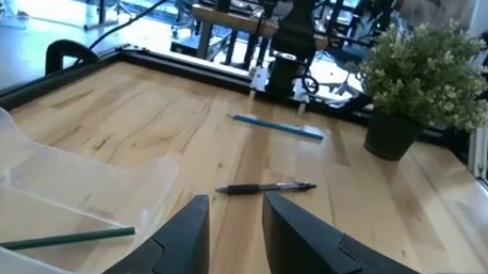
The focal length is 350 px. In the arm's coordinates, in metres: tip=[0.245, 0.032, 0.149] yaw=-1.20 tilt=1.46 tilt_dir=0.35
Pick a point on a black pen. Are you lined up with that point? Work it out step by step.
Black pen: at (299, 187)
Spot straight below the gripper: below the picture
Error right in the picture ≈ 0.149 m
Error up in the picture ≈ 0.289 m
Picture right, in the arm's axes = (cos(yaw), sin(yaw)) = (cos(-1.20), sin(-1.20)) = (0.362, -0.932)
Picture up, in the arm's axes = (-sin(yaw), cos(yaw)) = (0.932, 0.362)
Move = error right · picture right + error up · picture up = 0.149 · (0.362, -0.932) + 0.289 · (0.932, 0.362) = (0.323, -0.034) m
New position = tip + move = (0.245, 0.032) + (0.323, -0.034) = (0.568, -0.002) m
Length of the move = √(0.323² + (-0.034)²) = 0.325 m
Lined up (within 0.02 m)? 0.325 ≥ 0.02, so no
